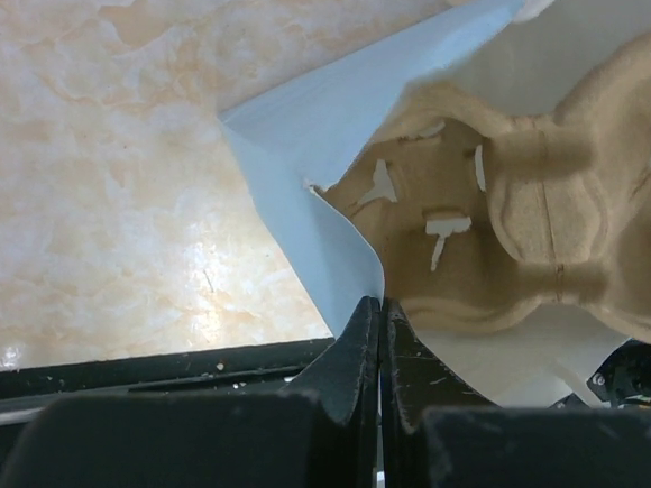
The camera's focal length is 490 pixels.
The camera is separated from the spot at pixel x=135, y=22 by 337 millimeters.
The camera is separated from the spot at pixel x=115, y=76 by 342 millimeters.
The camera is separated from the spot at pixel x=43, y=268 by 363 millimeters.
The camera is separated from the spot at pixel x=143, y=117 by 353 millimeters.
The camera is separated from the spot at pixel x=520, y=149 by 157 millimeters.
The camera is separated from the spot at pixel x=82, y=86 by 340 millimeters.
